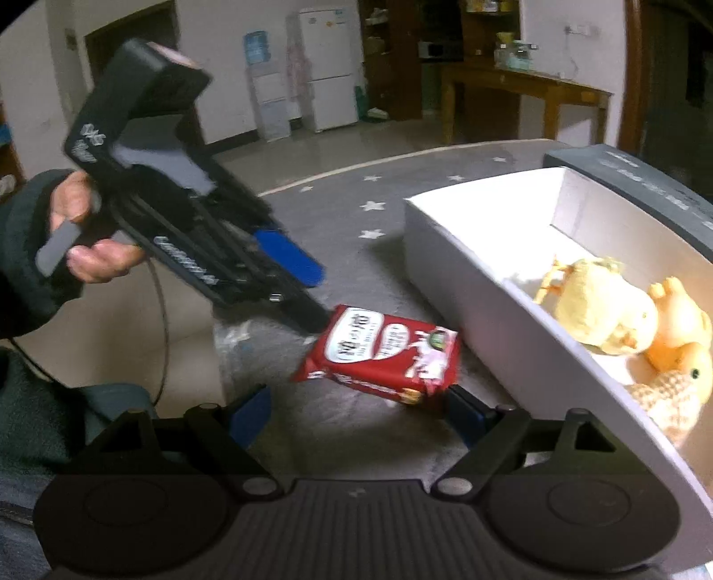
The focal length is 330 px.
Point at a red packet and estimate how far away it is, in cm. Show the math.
Position in the image: (382, 355)
Endpoints: (316, 342), (457, 370)
Size in the image = sqrt((457 - 316)^2 + (370 - 342)^2) = 144 px
Actual size ≈ 7.6 cm
Depth = focal length * actual size / size in the image = 330 * 7.6 / 144 = 17.4 cm
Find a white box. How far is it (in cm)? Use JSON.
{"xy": [484, 242], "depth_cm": 25.7}
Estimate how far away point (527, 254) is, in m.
0.253
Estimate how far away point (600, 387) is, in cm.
9.7
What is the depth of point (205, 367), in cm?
102.4
